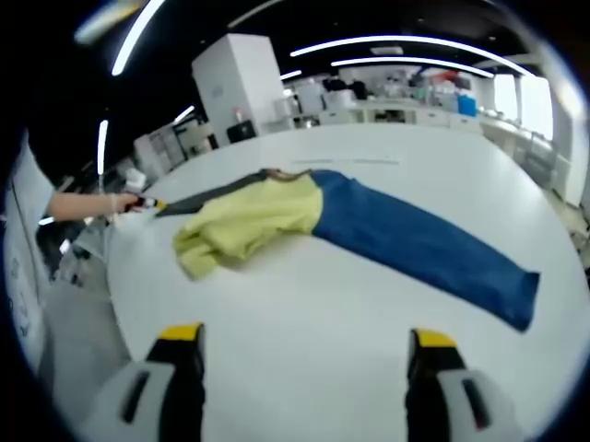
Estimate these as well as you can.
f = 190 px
I need to know: is the long blue sleeve at (415, 244) over 47 cm from the camera? (yes/no) Answer: No.
How far does the camera sit from pixel (211, 343)? Answer: I'd estimate 16 cm.
For my depth test, please say which of the black sleeve at (207, 195) and the white pillar at (235, 87) is the farther object. Answer: The more distant is the white pillar.
depth from camera for pixel (375, 97) Answer: Around 411 cm.
distance from the long blue sleeve at (415, 244) to the white pillar at (235, 87)? Answer: My estimate is 307 cm.
